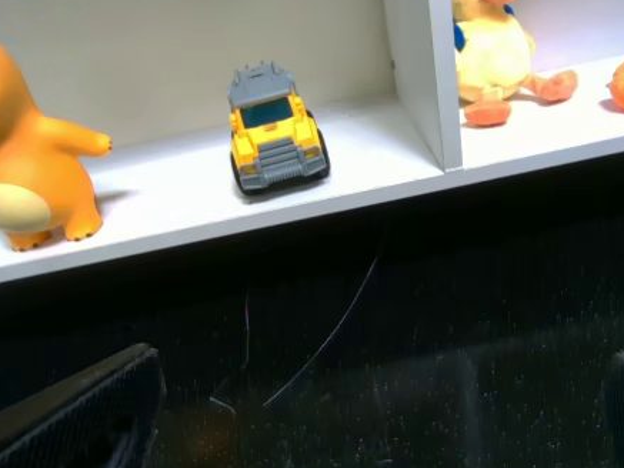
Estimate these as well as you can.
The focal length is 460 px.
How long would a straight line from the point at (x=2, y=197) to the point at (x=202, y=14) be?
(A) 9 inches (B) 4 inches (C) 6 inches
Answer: (A) 9 inches
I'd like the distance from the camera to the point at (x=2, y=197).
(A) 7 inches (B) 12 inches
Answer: (B) 12 inches
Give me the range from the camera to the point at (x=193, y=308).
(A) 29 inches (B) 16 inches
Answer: (B) 16 inches
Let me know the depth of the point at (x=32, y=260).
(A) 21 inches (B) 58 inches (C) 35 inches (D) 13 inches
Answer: (D) 13 inches
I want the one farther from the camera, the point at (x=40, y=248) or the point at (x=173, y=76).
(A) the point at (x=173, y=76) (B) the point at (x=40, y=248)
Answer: (A) the point at (x=173, y=76)
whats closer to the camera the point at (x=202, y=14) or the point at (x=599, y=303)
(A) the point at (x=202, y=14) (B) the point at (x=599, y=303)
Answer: (B) the point at (x=599, y=303)
